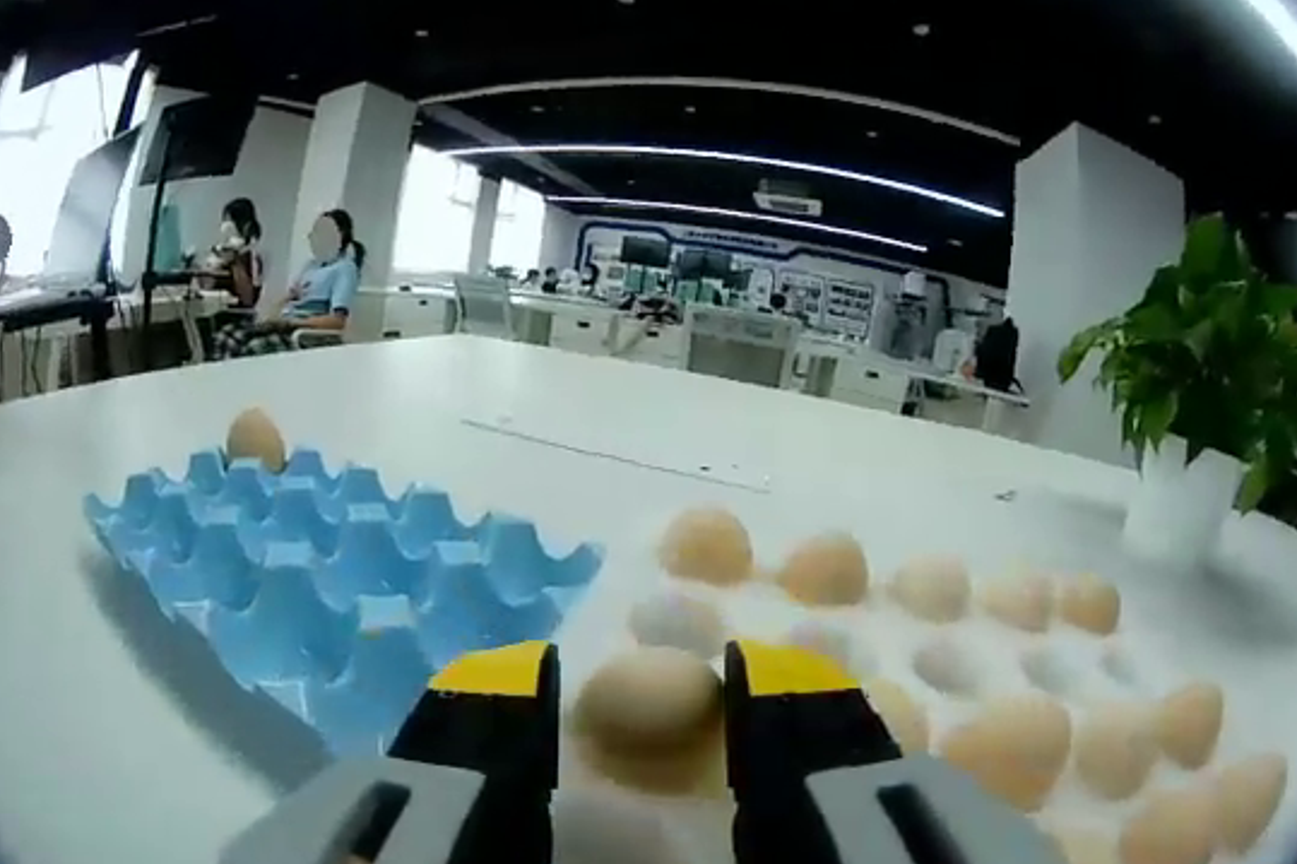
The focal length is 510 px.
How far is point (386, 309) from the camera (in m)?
3.141
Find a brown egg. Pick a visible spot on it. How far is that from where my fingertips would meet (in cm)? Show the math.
Where the fingertips would meet: at (685, 616), depth ≈ 12.8 cm
Brown egg: at (708, 547), depth ≈ 20.4 cm
Forward = object depth - fingertip depth = 20.4 - 12.8 = 7.6 cm
Right of the fingertips ≈ 1.6 cm
Down from the fingertips ≈ 0.2 cm
Straight-line distance = √(forward² + right² + down²) = √(7.6² + 1.6² + 0.2²) = 7.8 cm
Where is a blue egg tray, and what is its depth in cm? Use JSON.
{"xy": [333, 588], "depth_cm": 14.6}
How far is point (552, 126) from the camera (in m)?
4.486
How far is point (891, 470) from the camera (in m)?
0.509
